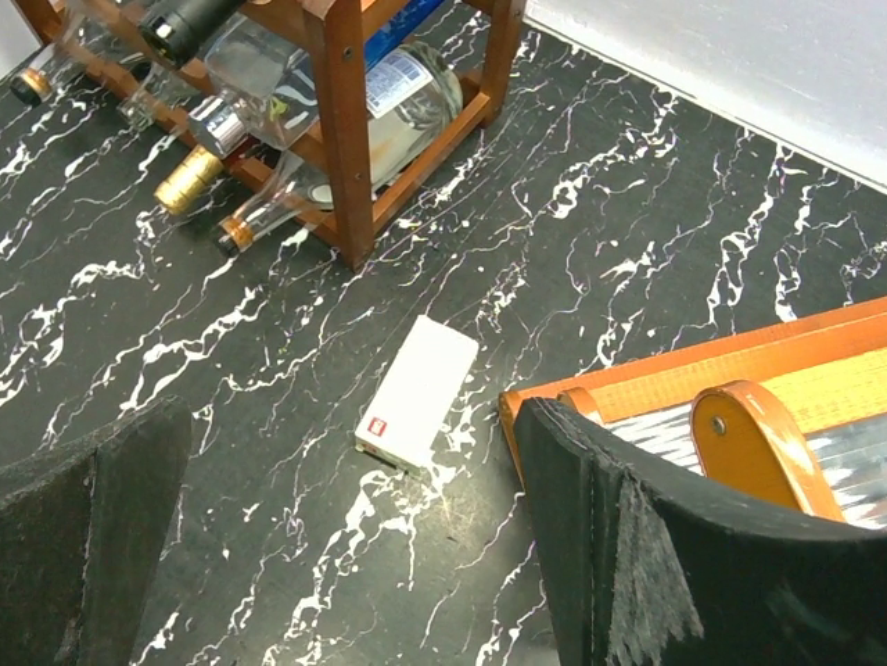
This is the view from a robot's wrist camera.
From what you can see, is the white box at (420, 387) too wide to fit between fingers opened to 8.3 centimeters? Reply YES or NO.
Answer: NO
Could you work out how the bottle at (416, 93) must move to reach the white box at (420, 387), in terms of the camera's left/right, up/down and forward/back? I need it in cm. Count right and up and forward as positive.
Answer: [0.0, -25.0, -5.7]
Would you say the rack at (330, 42) is closer to the viewer than the bottle, or farther from the viewer?
Answer: closer
Direction in the image for moving the white box at (420, 387) to the rack at (330, 42)? Answer up or down.
Answer: up
